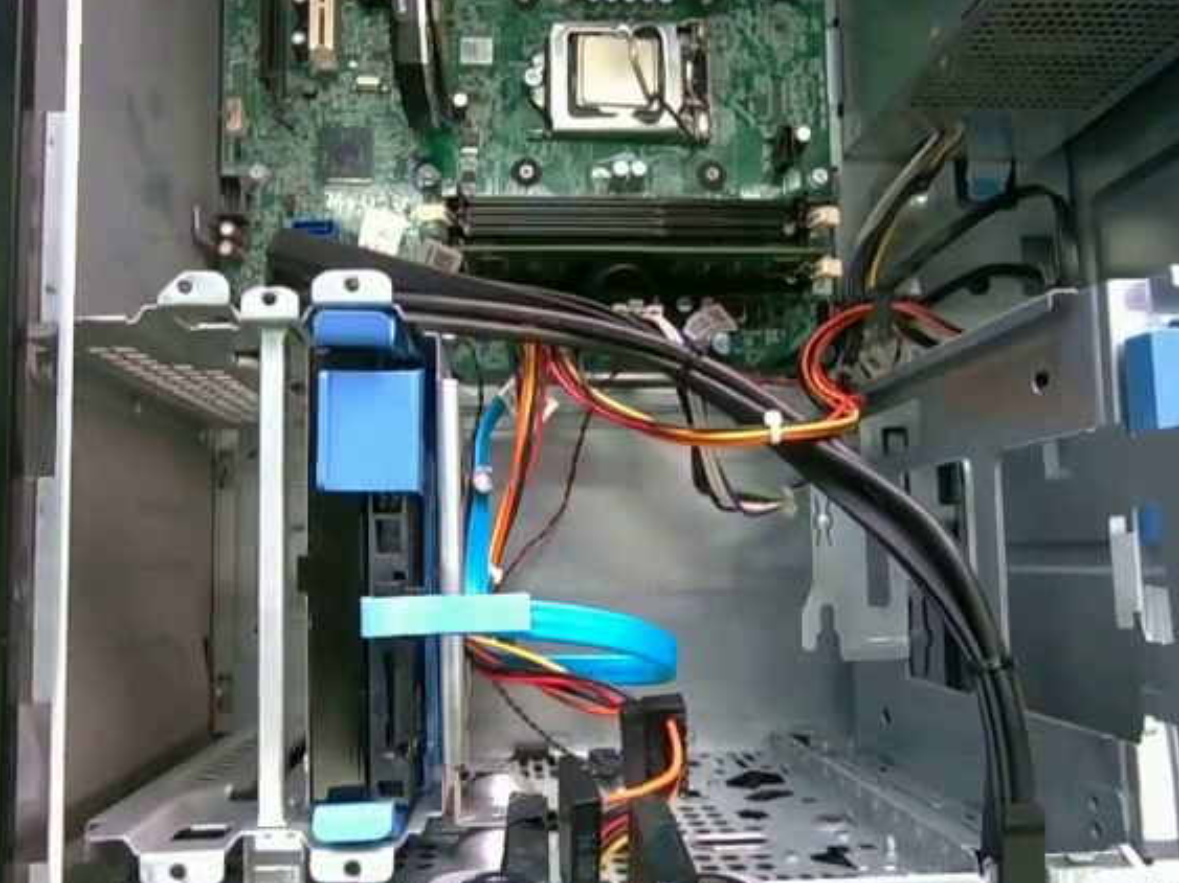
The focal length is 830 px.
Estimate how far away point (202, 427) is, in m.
0.308
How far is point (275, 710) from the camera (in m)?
0.177
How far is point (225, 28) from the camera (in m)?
0.328
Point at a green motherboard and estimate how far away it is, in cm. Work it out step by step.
Position in the image: (321, 145)
Endpoints: (223, 139), (830, 139)
Span in the image = 830 - 223 = 607 px
Physical span ≈ 24.4 cm
Depth = focal length × physical span / span in the image = 830 × 24.4 / 607 = 33.4 cm
